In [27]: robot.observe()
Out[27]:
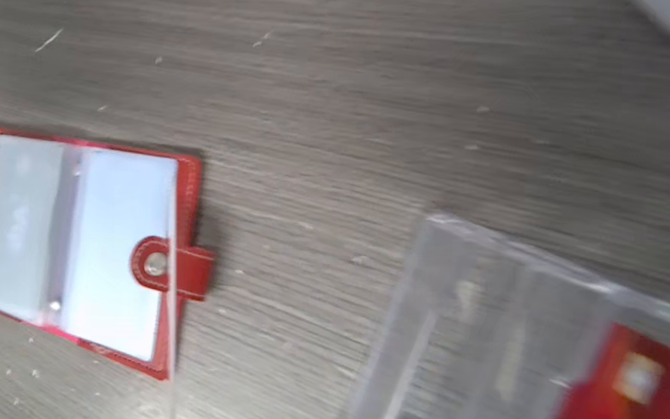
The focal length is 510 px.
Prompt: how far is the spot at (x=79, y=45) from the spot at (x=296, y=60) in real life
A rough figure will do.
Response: About 0.14 m.

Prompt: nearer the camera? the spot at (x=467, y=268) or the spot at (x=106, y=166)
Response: The spot at (x=467, y=268).

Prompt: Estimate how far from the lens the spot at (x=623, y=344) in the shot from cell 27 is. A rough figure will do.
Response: About 0.18 m.

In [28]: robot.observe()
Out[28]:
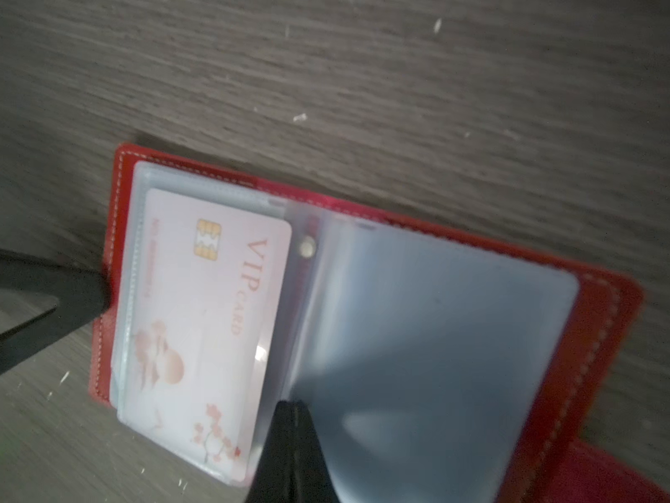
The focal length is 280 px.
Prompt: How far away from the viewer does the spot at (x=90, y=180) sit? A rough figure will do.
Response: About 0.11 m.

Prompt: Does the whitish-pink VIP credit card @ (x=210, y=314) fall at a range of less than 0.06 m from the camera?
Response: Nope.

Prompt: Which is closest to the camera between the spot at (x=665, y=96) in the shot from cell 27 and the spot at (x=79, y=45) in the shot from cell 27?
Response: The spot at (x=665, y=96) in the shot from cell 27.

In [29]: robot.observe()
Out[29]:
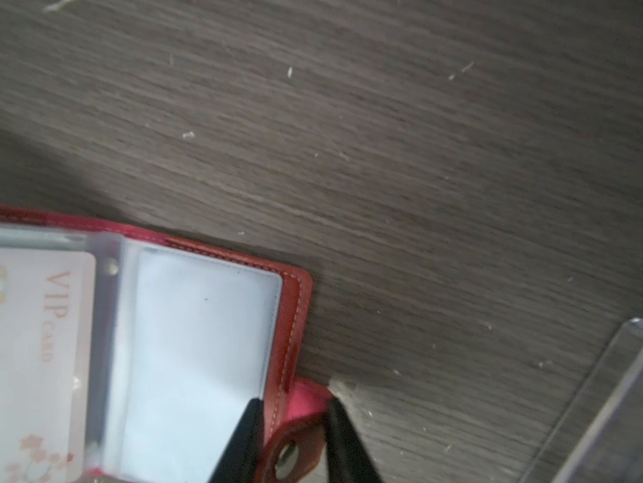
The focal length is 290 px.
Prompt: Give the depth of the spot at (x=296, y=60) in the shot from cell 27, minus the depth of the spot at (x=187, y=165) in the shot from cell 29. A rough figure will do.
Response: 0.13 m.

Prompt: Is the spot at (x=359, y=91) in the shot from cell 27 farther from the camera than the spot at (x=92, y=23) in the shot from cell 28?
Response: Yep.

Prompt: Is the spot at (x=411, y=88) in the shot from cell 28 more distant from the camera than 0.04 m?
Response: Yep.

